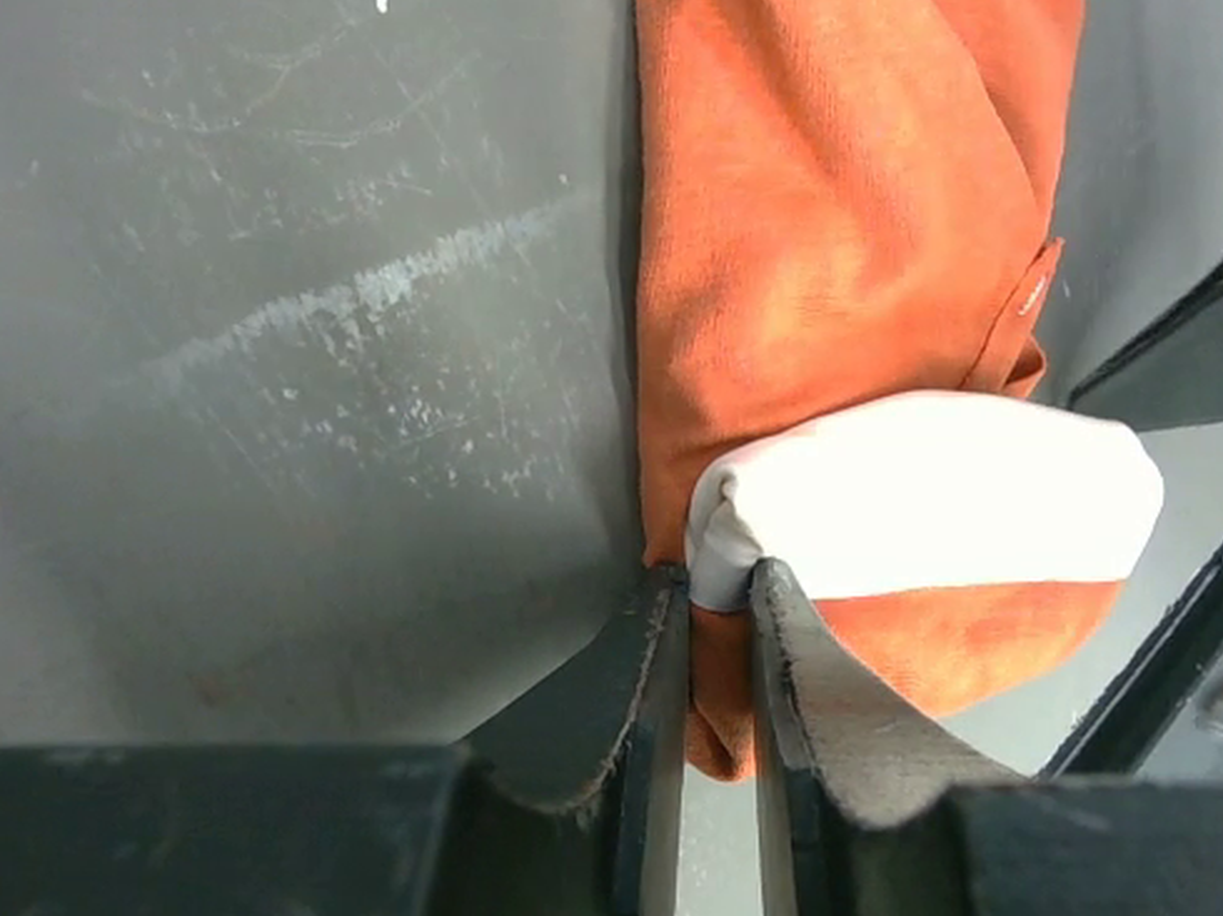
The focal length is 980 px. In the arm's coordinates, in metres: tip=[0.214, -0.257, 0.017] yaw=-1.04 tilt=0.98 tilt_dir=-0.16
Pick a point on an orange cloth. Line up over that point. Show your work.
Orange cloth: pixel (859, 21)
Going straight down, the gripper lands at: (715, 583)
Offset right in the picture ≈ 0.011 m
Offset up in the picture ≈ 0.080 m
Picture right, in the arm's axes = (cos(yaw), sin(yaw)) = (cos(-1.04), sin(-1.04)) = (0.506, -0.862)
Picture up, in the arm's axes = (-sin(yaw), cos(yaw)) = (0.862, 0.506)
Move = offset right · picture right + offset up · picture up = 0.011 · (0.506, -0.862) + 0.080 · (0.862, 0.506) = (0.075, 0.031) m
Target = tip + move = (0.214, -0.257) + (0.075, 0.031) = (0.289, -0.226) m
Distance to move = √(0.075² + 0.031²) = 0.081 m
Lined up before moving (within 0.02 m)? 0.081 ≥ 0.02, so no
